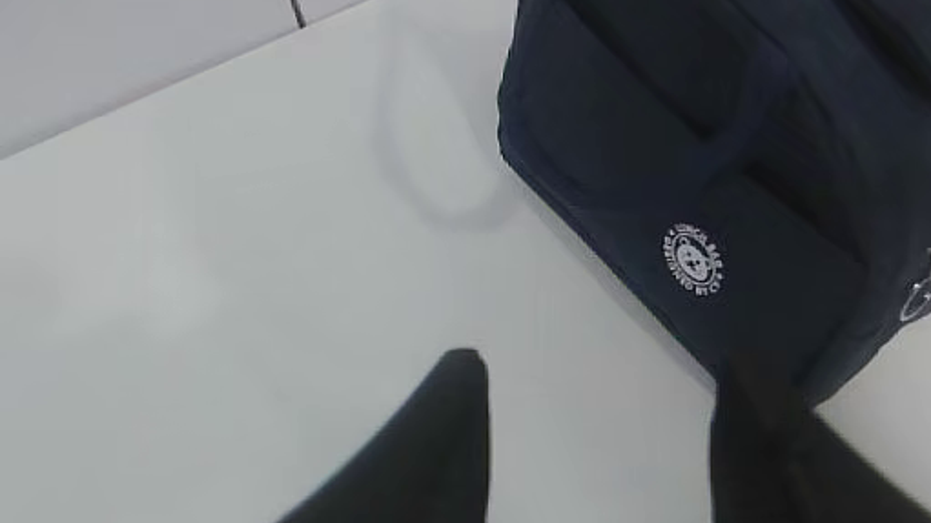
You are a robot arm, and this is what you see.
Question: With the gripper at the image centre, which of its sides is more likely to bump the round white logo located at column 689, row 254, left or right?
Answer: Right

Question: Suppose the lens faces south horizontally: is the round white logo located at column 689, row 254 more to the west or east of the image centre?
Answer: West

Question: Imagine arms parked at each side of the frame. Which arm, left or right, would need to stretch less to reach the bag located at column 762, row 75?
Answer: Right

